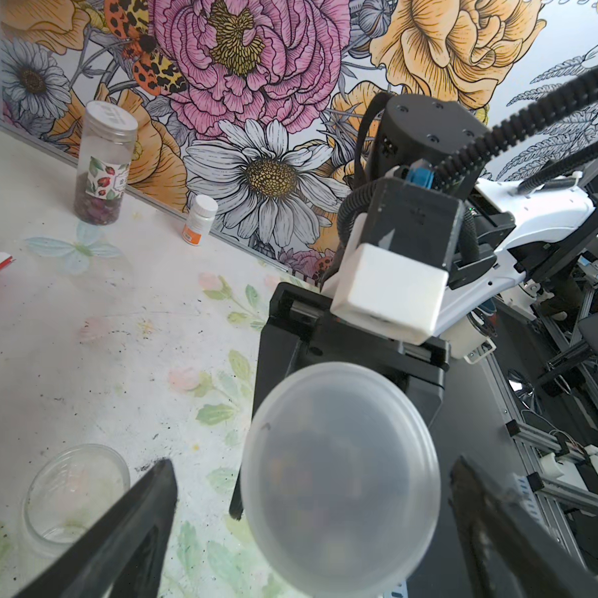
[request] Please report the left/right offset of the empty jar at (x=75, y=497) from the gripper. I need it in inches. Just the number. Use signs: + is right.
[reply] -5.6
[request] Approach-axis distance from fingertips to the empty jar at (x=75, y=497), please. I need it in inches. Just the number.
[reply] 2.4
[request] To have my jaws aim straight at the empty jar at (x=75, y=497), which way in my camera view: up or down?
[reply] down
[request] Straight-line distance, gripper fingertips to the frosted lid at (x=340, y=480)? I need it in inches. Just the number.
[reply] 0.3
